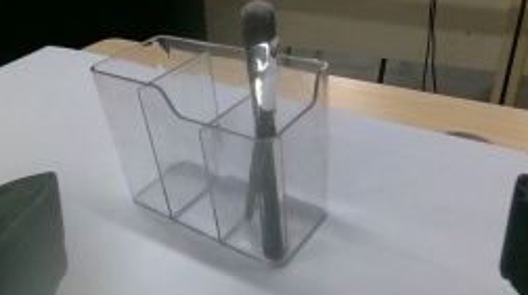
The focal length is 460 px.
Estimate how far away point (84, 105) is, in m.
0.459
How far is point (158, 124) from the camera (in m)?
0.250
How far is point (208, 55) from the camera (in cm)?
28.0
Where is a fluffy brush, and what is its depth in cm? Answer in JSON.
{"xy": [260, 24], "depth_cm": 24.7}
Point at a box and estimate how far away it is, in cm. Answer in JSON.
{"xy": [216, 145], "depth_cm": 22.7}
